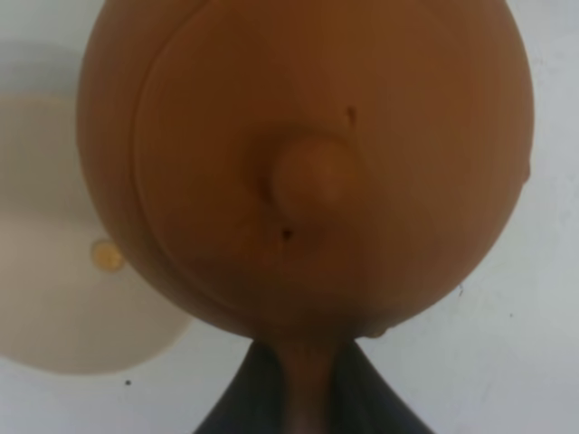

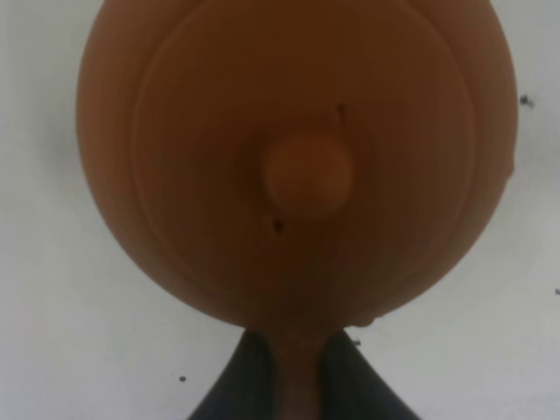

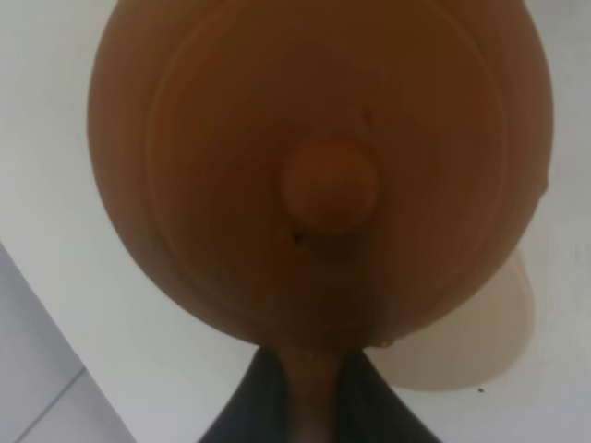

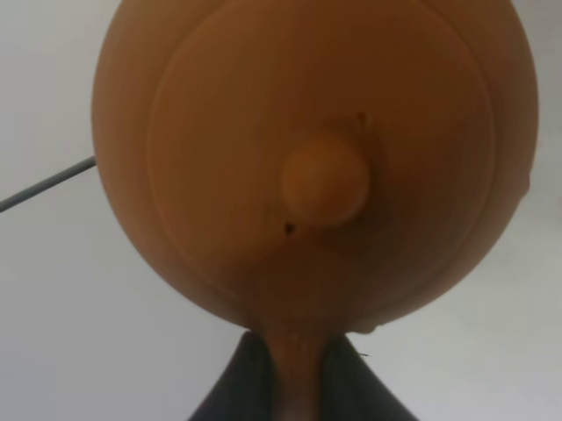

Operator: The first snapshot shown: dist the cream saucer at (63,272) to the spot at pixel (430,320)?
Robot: 13.8 cm
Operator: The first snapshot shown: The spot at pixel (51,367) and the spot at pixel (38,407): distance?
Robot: 4.3 cm
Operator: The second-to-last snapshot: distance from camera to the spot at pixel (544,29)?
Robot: 15.7 cm
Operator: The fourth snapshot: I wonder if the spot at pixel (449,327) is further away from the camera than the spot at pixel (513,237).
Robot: Yes
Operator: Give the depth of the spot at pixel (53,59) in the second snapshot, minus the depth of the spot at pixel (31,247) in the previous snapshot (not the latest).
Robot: -14.2 cm
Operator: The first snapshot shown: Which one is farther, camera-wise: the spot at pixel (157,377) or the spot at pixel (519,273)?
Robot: The spot at pixel (157,377)
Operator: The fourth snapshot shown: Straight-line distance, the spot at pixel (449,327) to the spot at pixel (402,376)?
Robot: 6.6 cm
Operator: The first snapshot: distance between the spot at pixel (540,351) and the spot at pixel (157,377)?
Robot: 15.4 cm
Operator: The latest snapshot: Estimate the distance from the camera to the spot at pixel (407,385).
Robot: 31.7 cm
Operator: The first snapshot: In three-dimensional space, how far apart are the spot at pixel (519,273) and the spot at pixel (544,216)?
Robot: 2.4 cm
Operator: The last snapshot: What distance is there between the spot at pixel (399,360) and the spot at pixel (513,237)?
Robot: 13.2 cm
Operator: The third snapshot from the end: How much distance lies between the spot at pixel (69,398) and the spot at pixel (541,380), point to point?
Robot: 17.8 cm
